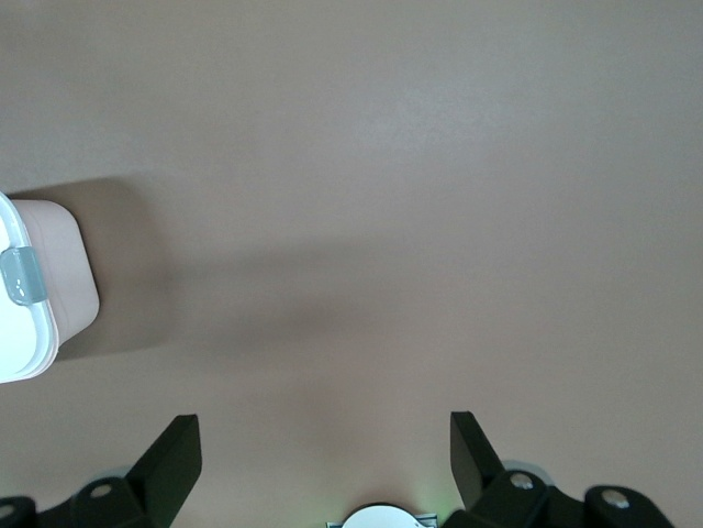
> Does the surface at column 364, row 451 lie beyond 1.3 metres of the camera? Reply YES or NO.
NO
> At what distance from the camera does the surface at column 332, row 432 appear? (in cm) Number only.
68.3
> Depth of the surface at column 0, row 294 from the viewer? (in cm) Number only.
46.3
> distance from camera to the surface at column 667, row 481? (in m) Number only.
0.682
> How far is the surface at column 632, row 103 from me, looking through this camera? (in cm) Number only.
56.4
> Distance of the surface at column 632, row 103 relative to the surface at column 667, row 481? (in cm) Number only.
59.2
